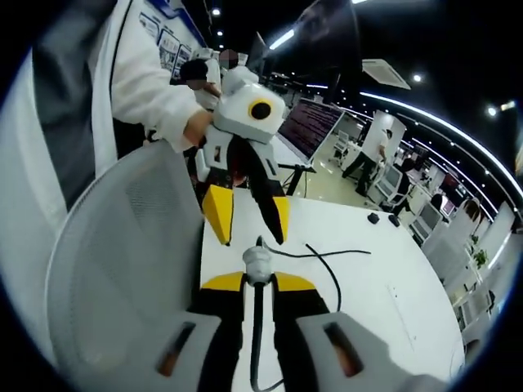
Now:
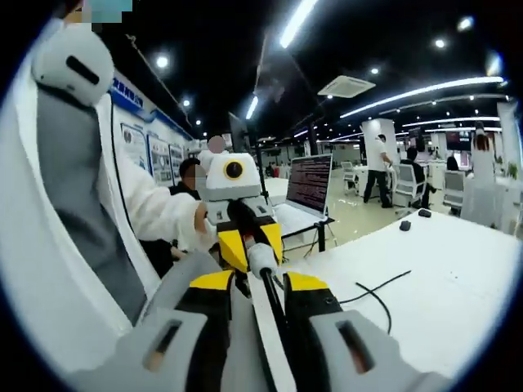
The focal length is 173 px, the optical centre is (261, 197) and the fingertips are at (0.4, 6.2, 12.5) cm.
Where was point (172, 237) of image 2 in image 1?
[151, 126]
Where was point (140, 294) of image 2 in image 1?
[88, 168]
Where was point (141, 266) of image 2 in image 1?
[102, 141]
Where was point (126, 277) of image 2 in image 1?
[78, 143]
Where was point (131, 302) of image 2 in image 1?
[73, 176]
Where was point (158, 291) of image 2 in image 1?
[109, 171]
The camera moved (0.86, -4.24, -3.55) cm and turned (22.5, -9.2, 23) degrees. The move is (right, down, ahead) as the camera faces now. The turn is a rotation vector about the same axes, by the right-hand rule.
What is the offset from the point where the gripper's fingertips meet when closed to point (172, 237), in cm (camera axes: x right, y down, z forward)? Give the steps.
In image 1: (151, 126)
Lens distortion: too large to triangulate
Estimated depth ~ 31.7 cm
Right of the camera ~ -18.6 cm
Down from the camera ~ 8.3 cm
Offset = (right, down, depth) - fingertips = (-18.6, 8.3, 31.7) - (0.4, 6.2, 12.5) = (-19.0, 2.1, 19.2) cm
If I closed now, would that point be between the fingertips? no
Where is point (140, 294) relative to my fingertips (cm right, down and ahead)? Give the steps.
In image 1: (88, 168)
Lens distortion: too large to triangulate
Estimated depth ~ 17.3 cm
Right of the camera ~ -17.3 cm
Down from the camera ~ 14.0 cm
Offset = (right, down, depth) - fingertips = (-17.3, 14.0, 17.3) - (0.4, 6.2, 12.5) = (-17.7, 7.8, 4.8) cm
If I closed now, would that point be between the fingertips? no
